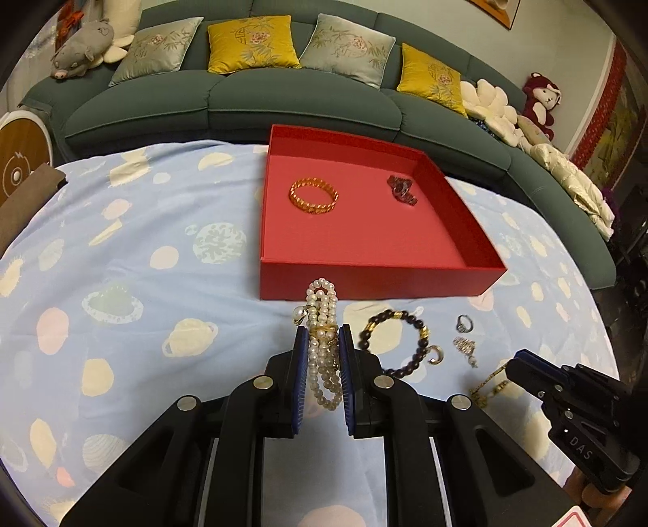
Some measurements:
What's the range from the camera to the surface at (171,201) (millimeters)? A rough figure will do. Digits only.

227

Looking at this photo, would you say the surface at (452,131) is nearer to the camera than the surface at (235,314)? (yes/no)

no

Depth ordering question: the surface at (180,382) in front of the surface at (433,87) relative to the camera? (yes/no)

yes

Does the surface at (325,244) or the surface at (160,101) sit farther from the camera?

surface at (160,101)

What's the as-the-crow-flies distance from the surface at (180,382) to the surface at (452,131) (millimeters)? A rough figure will do. Digits only.

1163

Report the point-to-point distance between the surface at (171,201) and the surface at (433,87). I need it in millimeters. A rough figure will do. Digits only.

1343

Judging from the image, how far is the surface at (325,244) from the surface at (235,314) (millimeters)? A rough figure will do. Digits only.

109

